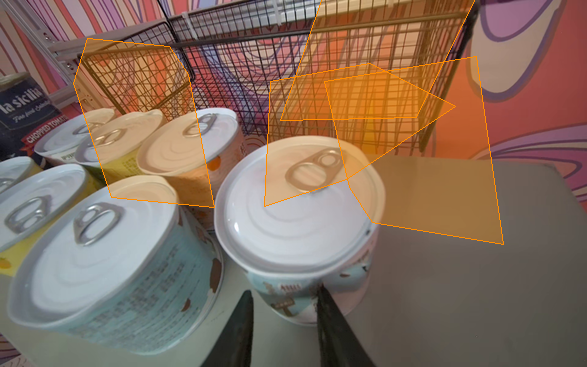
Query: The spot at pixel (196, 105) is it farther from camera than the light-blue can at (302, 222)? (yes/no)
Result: Yes.
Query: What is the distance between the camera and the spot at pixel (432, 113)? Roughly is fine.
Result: About 0.14 m.
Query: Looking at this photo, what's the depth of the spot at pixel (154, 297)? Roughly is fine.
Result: About 0.09 m.
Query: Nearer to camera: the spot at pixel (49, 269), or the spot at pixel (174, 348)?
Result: The spot at pixel (49, 269).
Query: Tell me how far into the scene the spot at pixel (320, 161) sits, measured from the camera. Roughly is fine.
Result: About 0.10 m.
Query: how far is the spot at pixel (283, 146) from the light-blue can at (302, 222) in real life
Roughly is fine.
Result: About 0.05 m.
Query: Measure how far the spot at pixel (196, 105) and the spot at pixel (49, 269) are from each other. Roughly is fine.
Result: About 0.47 m.
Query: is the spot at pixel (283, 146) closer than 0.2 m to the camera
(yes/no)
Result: Yes.
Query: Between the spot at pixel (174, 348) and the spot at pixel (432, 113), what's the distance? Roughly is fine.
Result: About 0.21 m.
